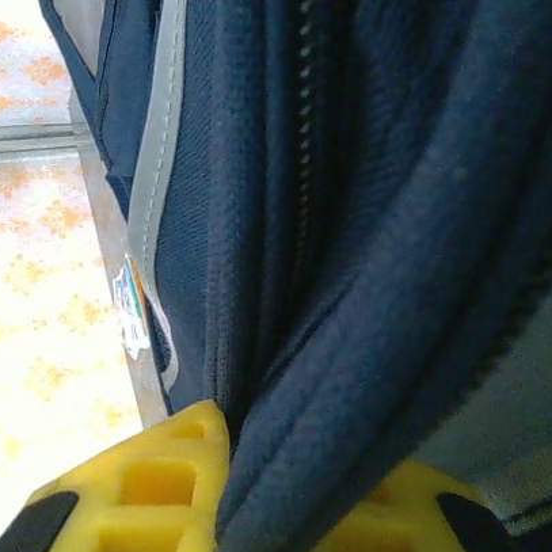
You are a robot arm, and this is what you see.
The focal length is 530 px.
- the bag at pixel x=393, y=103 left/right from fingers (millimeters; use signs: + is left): -16
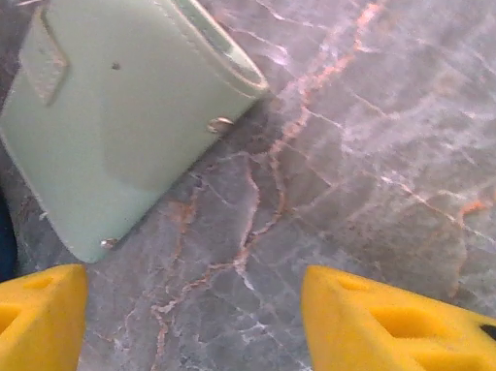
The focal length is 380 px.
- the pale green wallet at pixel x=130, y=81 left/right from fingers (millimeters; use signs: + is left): 20
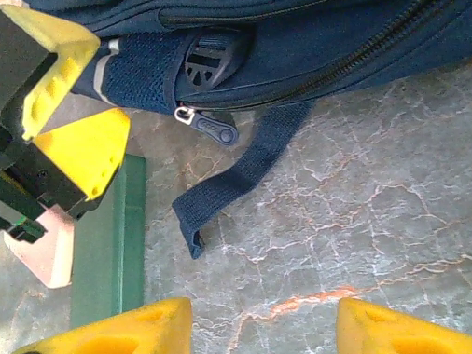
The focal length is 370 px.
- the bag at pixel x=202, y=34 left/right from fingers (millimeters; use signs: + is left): 33
